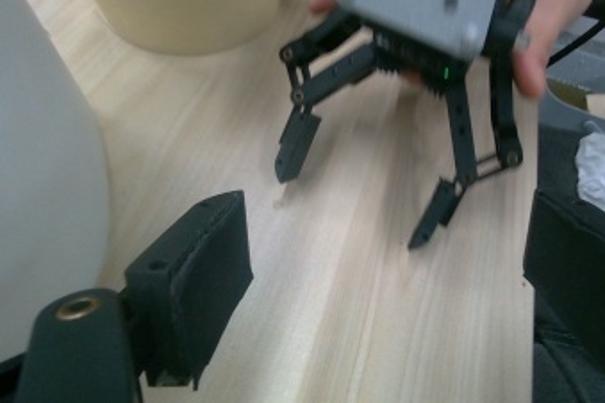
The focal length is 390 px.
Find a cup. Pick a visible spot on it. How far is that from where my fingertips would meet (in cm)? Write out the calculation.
Where the fingertips would meet: at (383, 214), depth ≈ 11.4 cm
Cup: at (190, 15), depth ≈ 24.5 cm
Forward = object depth - fingertip depth = 24.5 - 11.4 = 13.1 cm
Right of the fingertips ≈ -11.1 cm
Down from the fingertips ≈ -11.8 cm
Distance = sqrt(forward^2 + right^2 + down^2) = sqrt(13.1^2 + (-11.1)^2 + (-11.8)^2) = 20.8 cm
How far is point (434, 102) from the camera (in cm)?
27.7
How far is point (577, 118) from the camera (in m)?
0.734
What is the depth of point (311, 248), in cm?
20.9
